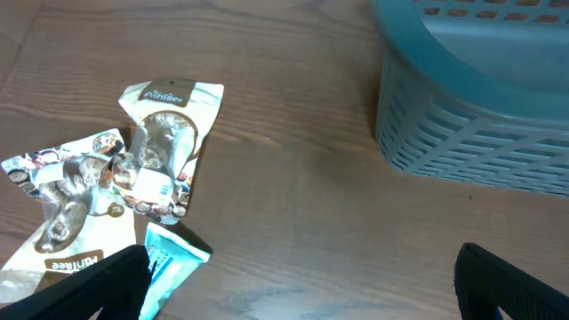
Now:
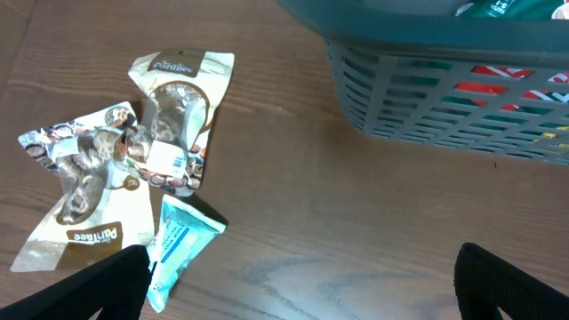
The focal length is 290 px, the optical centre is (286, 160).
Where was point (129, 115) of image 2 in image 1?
[117, 141]
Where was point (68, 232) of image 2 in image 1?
[47, 261]
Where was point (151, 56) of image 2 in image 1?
[142, 85]
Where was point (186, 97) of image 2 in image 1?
[175, 126]
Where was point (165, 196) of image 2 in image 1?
[150, 225]
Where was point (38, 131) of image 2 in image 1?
[23, 156]
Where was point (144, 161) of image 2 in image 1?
[130, 188]
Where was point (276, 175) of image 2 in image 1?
[261, 204]
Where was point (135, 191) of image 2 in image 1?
[119, 218]
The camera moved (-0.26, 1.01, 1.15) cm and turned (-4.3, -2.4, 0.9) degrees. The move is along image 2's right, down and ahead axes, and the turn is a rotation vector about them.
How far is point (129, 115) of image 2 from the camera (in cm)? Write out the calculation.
Match in image 1: (117, 141)
Lens distortion: small
With the camera's turn undone = (117, 141) rotated by (4.3, 2.4, -0.9) degrees = (131, 122)
Shift in y = 122 - 115 = 7 px, too small to triangulate
Estimated depth ≈ 42.1 cm
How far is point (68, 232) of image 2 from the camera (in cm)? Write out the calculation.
Match in image 1: (47, 261)
Lens distortion: small
With the camera's turn undone = (47, 261) rotated by (4.3, 2.4, -0.9) degrees = (73, 238)
Shift in y = 238 - 232 = 6 px, too small to triangulate
Estimated depth ≈ 37.8 cm
